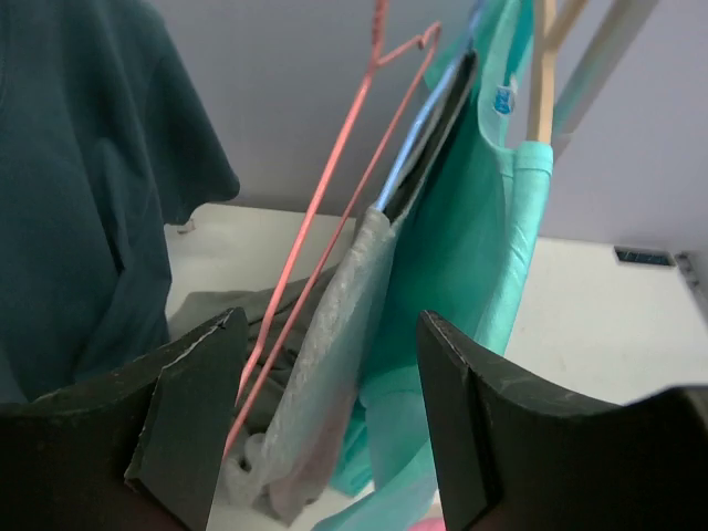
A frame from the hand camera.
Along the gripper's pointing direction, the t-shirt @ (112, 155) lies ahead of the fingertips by 209 millimeters.
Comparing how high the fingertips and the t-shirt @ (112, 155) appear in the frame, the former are lower.
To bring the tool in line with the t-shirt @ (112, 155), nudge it left.
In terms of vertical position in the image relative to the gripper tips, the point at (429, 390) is further down.
